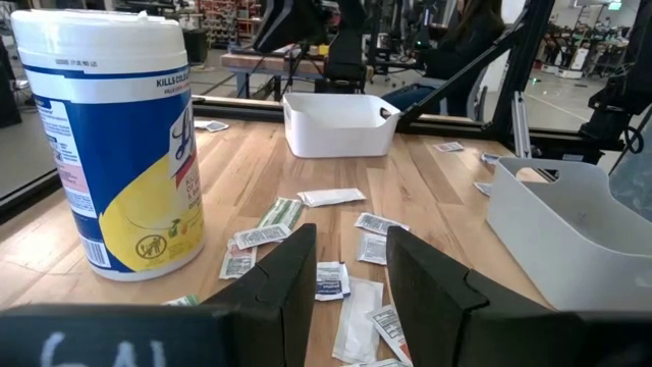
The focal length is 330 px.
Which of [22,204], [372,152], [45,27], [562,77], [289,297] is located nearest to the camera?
[289,297]

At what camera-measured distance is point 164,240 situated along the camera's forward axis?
29.0 centimetres

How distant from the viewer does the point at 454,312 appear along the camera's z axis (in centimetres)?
6.4

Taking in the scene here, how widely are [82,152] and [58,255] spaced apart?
0.152 metres

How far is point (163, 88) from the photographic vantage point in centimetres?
24.3

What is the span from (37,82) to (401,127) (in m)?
0.646

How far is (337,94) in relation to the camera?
678 millimetres

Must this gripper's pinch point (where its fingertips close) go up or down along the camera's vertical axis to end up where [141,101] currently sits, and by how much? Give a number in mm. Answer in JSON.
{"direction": "up", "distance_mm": 80}

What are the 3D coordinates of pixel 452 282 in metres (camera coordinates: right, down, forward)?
(0.026, 0.020, 0.069)

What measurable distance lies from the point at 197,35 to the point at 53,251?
4.098m

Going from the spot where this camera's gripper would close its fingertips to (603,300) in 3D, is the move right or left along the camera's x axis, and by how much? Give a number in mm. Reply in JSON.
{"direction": "right", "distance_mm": 220}

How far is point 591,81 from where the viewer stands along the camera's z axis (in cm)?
408.3

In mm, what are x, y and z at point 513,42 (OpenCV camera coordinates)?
(365, -285, 644)

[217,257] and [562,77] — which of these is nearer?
[217,257]

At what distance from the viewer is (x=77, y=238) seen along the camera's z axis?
34.5 centimetres

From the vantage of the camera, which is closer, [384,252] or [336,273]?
[336,273]

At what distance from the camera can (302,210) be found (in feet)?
1.393

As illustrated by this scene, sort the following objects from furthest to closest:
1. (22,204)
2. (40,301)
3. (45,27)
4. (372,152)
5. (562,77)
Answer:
(562,77) > (372,152) > (22,204) > (40,301) > (45,27)

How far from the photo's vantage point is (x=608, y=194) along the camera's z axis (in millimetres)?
391

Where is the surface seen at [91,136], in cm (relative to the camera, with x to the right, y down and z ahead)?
(-17.0, -3.6, 23.4)

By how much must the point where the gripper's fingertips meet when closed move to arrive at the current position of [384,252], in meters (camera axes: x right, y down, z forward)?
(0.051, 0.052, 0.250)

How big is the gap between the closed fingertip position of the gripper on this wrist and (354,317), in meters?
0.194

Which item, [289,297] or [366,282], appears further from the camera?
[366,282]

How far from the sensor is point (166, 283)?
0.979 feet

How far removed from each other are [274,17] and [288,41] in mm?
35

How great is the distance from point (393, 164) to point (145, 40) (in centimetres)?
43.4

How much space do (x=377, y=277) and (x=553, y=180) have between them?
0.940 ft
